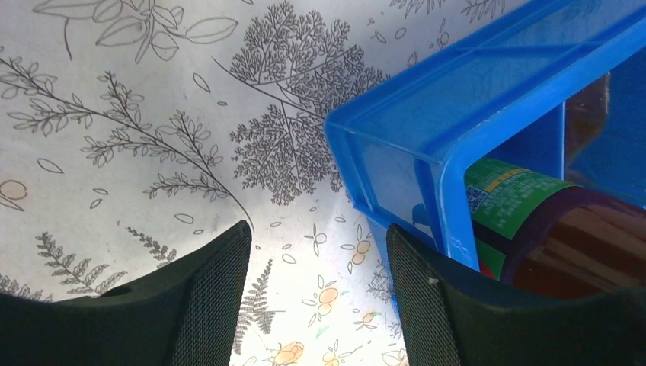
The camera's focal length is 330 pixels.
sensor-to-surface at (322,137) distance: 0.163 m
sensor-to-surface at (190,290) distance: 0.079 m
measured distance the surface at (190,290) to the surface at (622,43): 0.150 m
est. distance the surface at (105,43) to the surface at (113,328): 0.106 m
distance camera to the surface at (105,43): 0.114 m
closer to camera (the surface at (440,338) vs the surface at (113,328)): the surface at (113,328)
